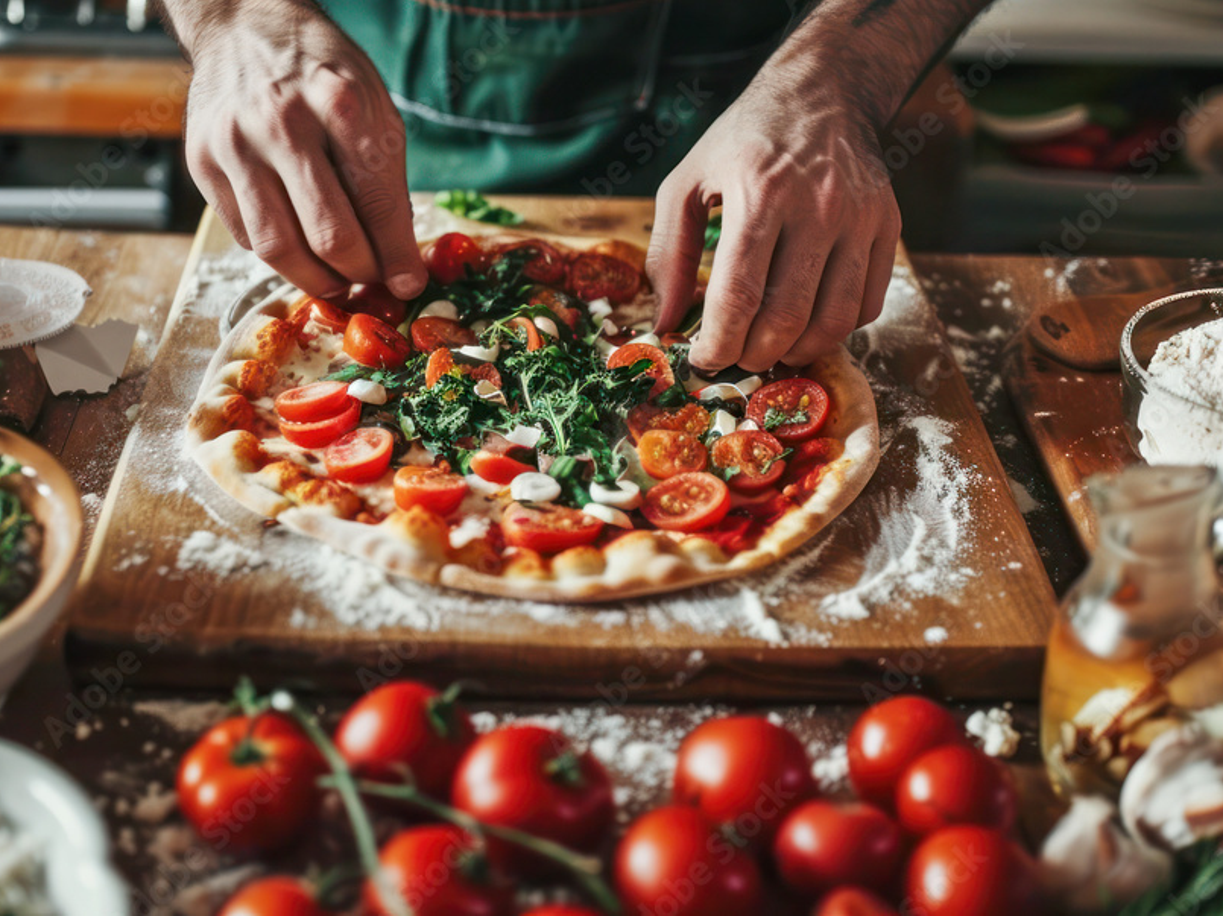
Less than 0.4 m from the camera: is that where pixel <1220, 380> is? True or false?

false

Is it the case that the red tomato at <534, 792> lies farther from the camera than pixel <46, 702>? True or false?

false

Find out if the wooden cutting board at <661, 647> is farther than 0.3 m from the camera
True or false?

true

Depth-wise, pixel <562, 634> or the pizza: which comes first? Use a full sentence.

Between pixel <562, 634> and the pizza, the lens is nearest to pixel <562, 634>.

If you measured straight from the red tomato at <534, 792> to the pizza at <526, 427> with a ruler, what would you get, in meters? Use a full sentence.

Measured in 3D, the distance from the red tomato at <534, 792> to the pizza at <526, 427> is 0.248 m.

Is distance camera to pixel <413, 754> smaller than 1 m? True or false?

true

